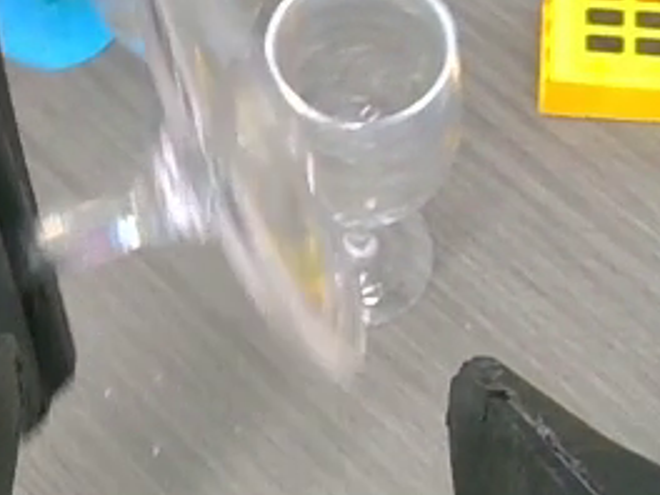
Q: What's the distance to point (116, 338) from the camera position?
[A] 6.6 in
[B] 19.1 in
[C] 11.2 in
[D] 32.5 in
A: [B]
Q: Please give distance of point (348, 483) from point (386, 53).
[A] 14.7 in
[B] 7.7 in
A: [B]
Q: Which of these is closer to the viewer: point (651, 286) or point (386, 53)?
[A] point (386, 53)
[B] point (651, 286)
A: [A]
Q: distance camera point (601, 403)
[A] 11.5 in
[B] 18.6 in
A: [B]
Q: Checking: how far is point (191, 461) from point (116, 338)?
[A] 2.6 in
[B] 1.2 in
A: [A]
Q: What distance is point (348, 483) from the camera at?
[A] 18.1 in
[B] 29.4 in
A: [A]
